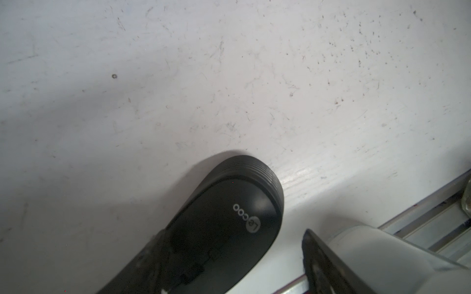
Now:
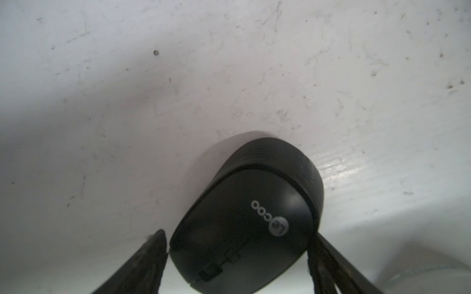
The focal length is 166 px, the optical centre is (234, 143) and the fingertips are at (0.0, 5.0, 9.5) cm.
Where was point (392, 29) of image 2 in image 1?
[298, 65]
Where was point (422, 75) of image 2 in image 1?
[320, 95]
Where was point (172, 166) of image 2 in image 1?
[134, 180]
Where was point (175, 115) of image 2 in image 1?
[136, 131]
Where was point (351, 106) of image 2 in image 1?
[279, 118]
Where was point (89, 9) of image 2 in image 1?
[39, 34]
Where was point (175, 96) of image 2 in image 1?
[135, 114]
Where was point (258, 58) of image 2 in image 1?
[208, 83]
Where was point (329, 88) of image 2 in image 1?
[263, 105]
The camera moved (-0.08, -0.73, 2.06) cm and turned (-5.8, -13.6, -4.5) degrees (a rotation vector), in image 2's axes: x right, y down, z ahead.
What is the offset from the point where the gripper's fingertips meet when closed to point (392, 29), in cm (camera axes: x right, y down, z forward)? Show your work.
Same point in image 1: (298, 65)
Lens distortion: small
With the camera's turn undone = (298, 65) rotated by (5.8, 13.6, 4.5) degrees = (363, 38)
Disparity in x = 363 - 392 = -29 px
Pixels from centre = 363 - 234 = 129 px
Depth = (focal length * move right - pixels from centre * move ahead) / disparity = (166 * (-0.08) - 129 * 2.06) / (-29) = (-13.28 - 265.74) / (-29) = -279.02 / (-29) = 9.6 cm
Right of the camera ≈ 9.2 cm
Down from the camera ≈ -6.3 cm
From the fingertips = (right, down, depth) - fingertips = (9.2, -6.3, 9.6) - (0.0, 5.0, 9.5) = (9.2, -11.3, 0.1) cm
Between the fingers? no
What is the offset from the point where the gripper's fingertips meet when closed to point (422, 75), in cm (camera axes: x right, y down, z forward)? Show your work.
Same point in image 1: (320, 95)
Lens distortion: small
With the camera's turn undone = (320, 95) rotated by (5.8, 13.6, 4.5) degrees = (389, 76)
Disparity in x = 389 - 422 = -33 px
Pixels from centre = 389 - 234 = 155 px
Depth = (focal length * move right - pixels from centre * move ahead) / disparity = (166 * (-0.08) - 155 * 2.06) / (-33) = (-13.28 - 319.3) / (-33) = -332.58 / (-33) = 10.1 cm
Right of the camera ≈ 11.6 cm
Down from the camera ≈ -3.9 cm
From the fingertips = (right, down, depth) - fingertips = (11.6, -3.9, 10.1) - (0.0, 5.0, 9.5) = (11.6, -8.9, 0.6) cm
Between the fingers? no
